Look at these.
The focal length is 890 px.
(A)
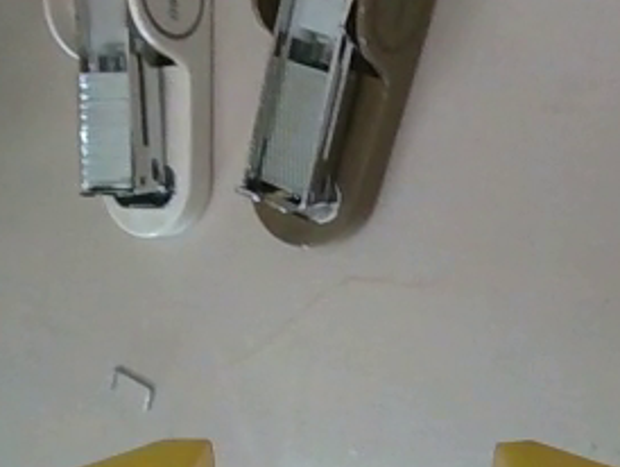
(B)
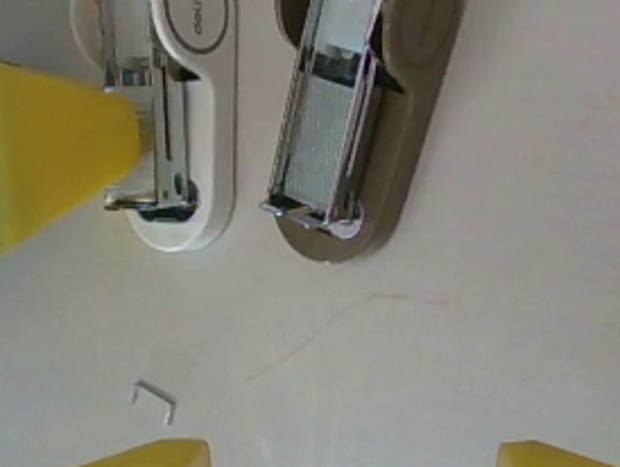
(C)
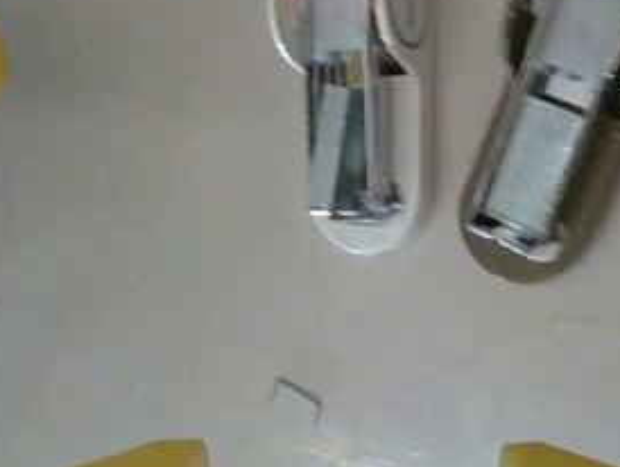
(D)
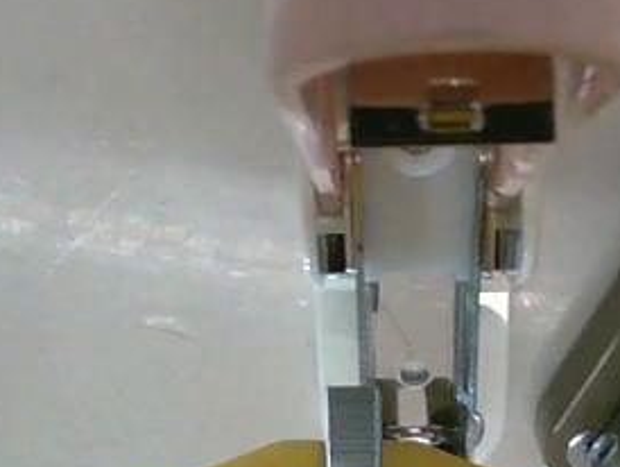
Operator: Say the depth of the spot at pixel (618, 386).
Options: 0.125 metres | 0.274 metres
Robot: 0.125 metres
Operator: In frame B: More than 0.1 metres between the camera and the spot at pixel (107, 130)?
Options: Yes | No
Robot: Yes
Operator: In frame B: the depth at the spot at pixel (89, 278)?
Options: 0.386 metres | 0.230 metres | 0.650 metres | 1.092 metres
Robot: 0.230 metres
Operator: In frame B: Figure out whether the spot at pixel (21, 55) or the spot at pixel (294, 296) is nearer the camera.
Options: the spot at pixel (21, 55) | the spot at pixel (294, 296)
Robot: the spot at pixel (294, 296)
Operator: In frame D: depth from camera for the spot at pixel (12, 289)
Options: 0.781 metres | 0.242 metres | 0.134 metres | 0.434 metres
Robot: 0.134 metres
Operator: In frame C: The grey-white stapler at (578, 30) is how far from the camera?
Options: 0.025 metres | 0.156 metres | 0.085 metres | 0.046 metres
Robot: 0.156 metres
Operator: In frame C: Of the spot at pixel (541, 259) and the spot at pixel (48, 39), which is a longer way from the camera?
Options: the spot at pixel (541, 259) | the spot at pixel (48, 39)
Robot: the spot at pixel (48, 39)
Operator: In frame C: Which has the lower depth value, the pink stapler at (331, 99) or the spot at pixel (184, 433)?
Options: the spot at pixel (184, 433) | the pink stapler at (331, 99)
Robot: the pink stapler at (331, 99)
